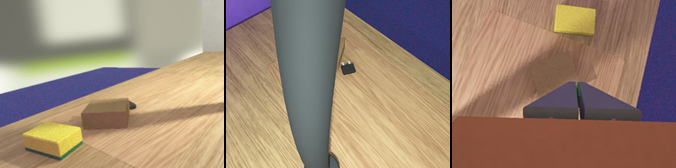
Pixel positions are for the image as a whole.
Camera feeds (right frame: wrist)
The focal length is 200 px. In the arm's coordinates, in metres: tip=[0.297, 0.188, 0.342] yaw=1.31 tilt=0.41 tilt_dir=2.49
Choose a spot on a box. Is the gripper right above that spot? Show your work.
Box: at (553, 72)
Spot straight below the gripper: (549, 77)
Offset right in the image: about 0.009 m
Offset up in the image: about 0.012 m
Image right, in the arm's axes = (cos(yaw), sin(yaw)) = (cos(1.31), sin(1.31)) = (0.258, 0.966)
Image up, in the arm's axes = (-sin(yaw), cos(yaw)) = (-0.966, 0.258)
Move = offset right * image right + offset up * image up = 0.009 * (0.258, 0.966) + 0.012 * (-0.966, 0.258) = (-0.009, 0.012) m
Goal = tip + move = (0.297, 0.188) + (-0.009, 0.012) = (0.288, 0.200) m
Distance to move = sqrt((-0.009)^2 + 0.012^2) = 0.015 m
Lined up (within 0.02 m)? 0.015 < 0.02, so yes
